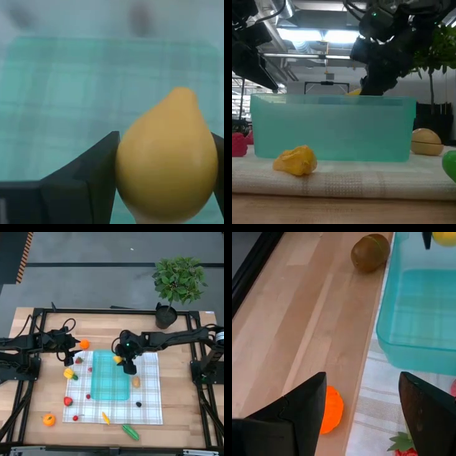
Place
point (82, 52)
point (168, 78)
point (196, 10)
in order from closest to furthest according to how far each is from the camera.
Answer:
1. point (196, 10)
2. point (168, 78)
3. point (82, 52)

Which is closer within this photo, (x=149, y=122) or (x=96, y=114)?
(x=149, y=122)

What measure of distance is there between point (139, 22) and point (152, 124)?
149 mm

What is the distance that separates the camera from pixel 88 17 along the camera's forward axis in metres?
0.203

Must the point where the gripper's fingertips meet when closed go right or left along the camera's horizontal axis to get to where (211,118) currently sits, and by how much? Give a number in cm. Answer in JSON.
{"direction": "right", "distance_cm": 6.9}

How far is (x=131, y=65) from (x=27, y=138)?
0.127m

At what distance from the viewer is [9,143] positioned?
8.37 inches

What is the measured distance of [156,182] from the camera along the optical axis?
0.072m

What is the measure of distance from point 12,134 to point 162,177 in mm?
184

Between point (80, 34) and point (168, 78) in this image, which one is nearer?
point (168, 78)

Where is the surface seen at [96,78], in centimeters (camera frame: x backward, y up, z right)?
(-21.4, 3.5, -1.5)

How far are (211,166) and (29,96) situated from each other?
0.648ft

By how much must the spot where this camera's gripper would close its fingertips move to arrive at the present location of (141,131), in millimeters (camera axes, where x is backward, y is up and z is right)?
(26, 10, -13)

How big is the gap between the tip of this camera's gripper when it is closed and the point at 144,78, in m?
0.110

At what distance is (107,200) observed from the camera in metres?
0.086

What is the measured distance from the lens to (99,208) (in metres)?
0.077

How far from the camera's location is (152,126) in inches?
3.13

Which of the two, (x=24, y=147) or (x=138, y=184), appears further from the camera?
(x=24, y=147)

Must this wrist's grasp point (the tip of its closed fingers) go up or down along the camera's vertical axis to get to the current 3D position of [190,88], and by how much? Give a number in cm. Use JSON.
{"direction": "up", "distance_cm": 4.2}

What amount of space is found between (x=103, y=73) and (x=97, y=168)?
152mm

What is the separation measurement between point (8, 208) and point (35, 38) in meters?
0.234

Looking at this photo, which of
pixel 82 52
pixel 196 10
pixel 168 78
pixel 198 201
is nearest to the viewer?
pixel 198 201

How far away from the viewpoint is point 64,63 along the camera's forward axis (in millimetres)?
225

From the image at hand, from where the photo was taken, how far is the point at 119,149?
0.087 metres

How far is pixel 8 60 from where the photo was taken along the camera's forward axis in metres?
0.239

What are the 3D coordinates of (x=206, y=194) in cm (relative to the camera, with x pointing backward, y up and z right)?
(-7.3, -3.2, 3.6)

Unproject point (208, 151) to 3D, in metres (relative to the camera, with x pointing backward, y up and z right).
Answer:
(-0.074, -0.015, 0.038)
